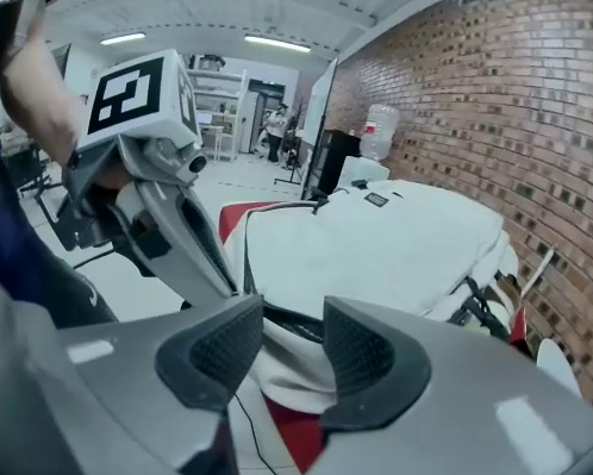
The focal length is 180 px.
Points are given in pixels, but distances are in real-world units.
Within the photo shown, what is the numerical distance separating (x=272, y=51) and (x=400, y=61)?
3305 mm

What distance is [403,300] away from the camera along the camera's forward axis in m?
0.195

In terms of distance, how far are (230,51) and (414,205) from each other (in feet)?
16.482

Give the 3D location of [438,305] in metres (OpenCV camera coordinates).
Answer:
(0.169, 0.087, 0.183)

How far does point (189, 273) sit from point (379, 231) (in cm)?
25.5

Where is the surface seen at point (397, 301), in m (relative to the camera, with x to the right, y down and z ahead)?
(0.116, 0.077, 0.194)

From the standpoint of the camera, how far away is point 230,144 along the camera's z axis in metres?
3.629

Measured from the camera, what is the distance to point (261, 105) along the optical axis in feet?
12.937

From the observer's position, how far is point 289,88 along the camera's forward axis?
3731 millimetres

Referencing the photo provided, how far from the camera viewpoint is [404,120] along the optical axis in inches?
46.69

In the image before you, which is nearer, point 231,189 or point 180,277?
point 180,277

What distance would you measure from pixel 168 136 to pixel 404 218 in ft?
1.076

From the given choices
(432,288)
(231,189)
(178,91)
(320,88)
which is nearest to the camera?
(178,91)

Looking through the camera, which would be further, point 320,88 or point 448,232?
point 320,88

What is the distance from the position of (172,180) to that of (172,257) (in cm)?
6.4

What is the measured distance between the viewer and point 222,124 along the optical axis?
10.823 ft

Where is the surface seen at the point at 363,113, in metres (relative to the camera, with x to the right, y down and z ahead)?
(0.826, -1.454, 1.776)

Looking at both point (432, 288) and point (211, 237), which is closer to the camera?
point (211, 237)

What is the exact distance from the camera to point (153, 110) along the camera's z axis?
0.069m

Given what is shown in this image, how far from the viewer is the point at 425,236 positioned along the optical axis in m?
0.236

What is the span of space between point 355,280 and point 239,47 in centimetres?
492.7

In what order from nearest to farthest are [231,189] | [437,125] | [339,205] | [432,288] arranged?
1. [432,288]
2. [339,205]
3. [437,125]
4. [231,189]

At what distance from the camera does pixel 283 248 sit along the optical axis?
0.802 ft
